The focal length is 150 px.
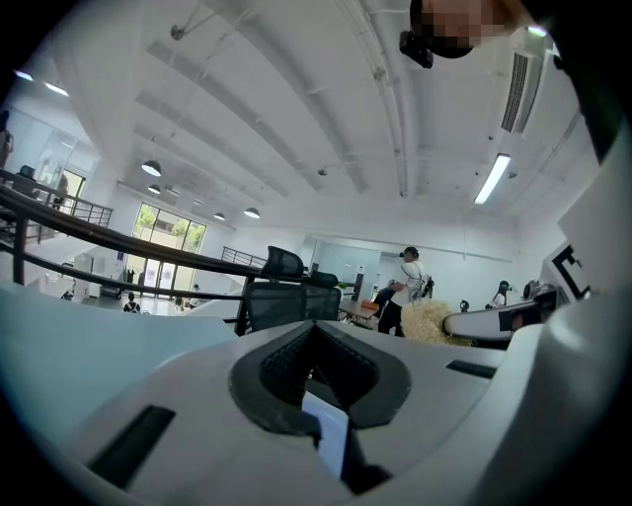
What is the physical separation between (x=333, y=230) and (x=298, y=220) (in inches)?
50.98

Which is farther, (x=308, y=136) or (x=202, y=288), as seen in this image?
(x=202, y=288)

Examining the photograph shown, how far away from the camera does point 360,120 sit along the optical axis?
6.679ft

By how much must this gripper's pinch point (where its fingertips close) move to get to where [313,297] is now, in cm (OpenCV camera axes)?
(0.6, 47.6, 135.2)

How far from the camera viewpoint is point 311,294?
1477 millimetres

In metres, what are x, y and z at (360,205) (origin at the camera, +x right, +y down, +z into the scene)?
(1.347, -1.137, 3.906)

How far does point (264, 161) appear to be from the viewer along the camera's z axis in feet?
12.16

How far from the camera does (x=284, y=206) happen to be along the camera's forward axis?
5.26 meters

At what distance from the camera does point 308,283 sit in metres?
1.55

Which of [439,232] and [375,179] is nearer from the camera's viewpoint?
[439,232]

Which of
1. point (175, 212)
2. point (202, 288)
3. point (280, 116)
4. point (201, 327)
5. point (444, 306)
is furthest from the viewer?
point (202, 288)

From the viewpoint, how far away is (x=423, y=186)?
2836mm

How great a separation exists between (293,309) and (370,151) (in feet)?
10.58

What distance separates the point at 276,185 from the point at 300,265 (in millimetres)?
4427

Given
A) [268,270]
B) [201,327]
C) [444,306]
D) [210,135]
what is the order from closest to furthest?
[444,306], [201,327], [268,270], [210,135]

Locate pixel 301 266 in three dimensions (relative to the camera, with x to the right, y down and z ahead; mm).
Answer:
(-74, 142, 1035)

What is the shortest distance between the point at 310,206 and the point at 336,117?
2814 millimetres

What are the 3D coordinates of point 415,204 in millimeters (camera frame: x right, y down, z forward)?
(2557, -1045, 3176)

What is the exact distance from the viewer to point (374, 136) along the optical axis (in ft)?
7.46

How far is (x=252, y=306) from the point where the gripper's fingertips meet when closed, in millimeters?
692

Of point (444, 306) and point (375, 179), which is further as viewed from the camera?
point (375, 179)

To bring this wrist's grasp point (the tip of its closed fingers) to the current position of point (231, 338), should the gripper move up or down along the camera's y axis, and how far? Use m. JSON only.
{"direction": "down", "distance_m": 0.334}

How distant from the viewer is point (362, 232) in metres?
3.68

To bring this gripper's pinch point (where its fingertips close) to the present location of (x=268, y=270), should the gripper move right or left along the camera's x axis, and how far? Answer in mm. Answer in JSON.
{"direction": "left", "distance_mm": 257}

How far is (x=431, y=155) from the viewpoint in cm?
203.7

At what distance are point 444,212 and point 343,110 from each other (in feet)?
10.19

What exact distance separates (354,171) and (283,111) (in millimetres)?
2054
